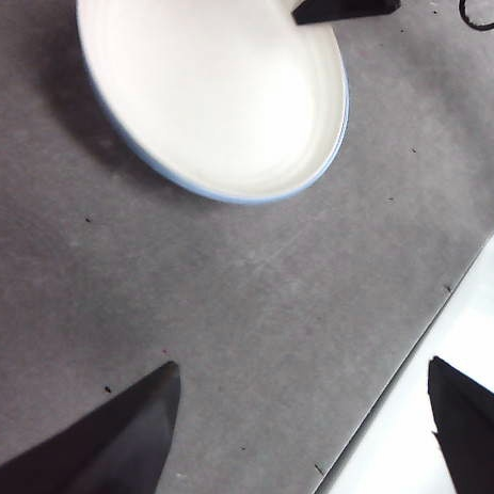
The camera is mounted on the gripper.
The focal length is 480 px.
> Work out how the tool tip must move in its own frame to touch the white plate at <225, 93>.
71 millimetres left, 56 millimetres up, 343 millimetres forward
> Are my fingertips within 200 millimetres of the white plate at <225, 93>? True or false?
False
